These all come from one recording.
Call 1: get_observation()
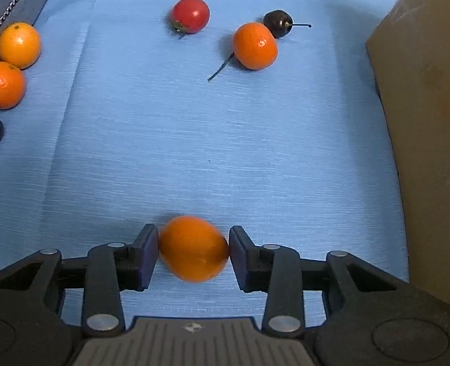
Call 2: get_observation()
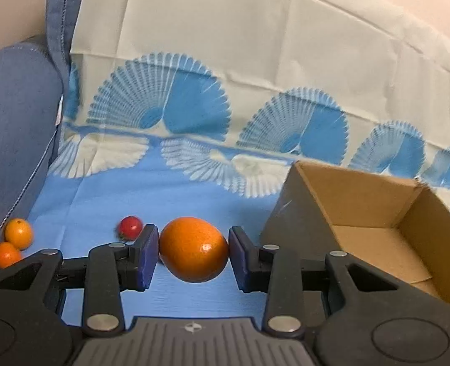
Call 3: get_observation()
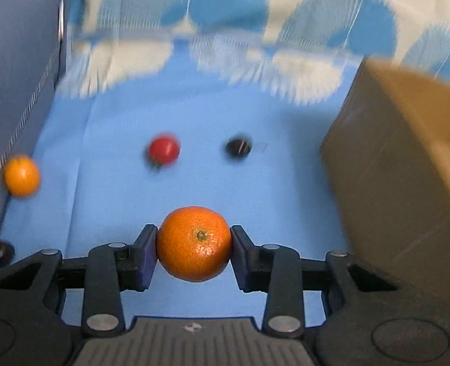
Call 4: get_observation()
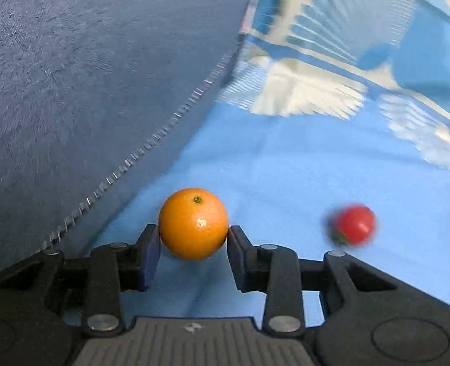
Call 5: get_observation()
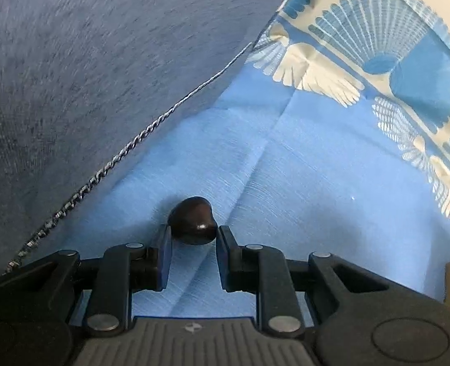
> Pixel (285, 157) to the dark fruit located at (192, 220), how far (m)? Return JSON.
{"answer_m": 0.149}
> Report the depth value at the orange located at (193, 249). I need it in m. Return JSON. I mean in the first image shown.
{"answer_m": 0.140}
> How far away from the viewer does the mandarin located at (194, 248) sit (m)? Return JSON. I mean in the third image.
{"answer_m": 0.136}
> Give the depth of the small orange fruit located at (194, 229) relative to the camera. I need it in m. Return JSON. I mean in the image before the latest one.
{"answer_m": 0.143}
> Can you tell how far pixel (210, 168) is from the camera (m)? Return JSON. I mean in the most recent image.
{"answer_m": 0.241}
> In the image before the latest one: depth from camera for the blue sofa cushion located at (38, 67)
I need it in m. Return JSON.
{"answer_m": 0.104}
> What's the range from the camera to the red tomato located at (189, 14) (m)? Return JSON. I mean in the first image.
{"answer_m": 0.229}
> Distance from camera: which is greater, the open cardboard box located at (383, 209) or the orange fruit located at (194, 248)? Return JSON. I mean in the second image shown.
{"answer": "open cardboard box"}
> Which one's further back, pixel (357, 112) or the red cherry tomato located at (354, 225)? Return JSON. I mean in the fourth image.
{"answer": "pixel (357, 112)"}
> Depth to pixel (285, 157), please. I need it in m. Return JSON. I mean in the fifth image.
{"answer_m": 0.276}
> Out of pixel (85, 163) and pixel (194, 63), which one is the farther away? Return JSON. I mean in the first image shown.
{"answer": "pixel (194, 63)"}
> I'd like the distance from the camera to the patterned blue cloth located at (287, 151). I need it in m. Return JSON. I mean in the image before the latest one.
{"answer_m": 0.251}
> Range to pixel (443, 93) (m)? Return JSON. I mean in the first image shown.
{"answer_m": 0.191}
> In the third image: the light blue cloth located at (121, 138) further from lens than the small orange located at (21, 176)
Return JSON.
{"answer": true}
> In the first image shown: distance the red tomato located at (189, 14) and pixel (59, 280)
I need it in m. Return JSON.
{"answer_m": 0.226}
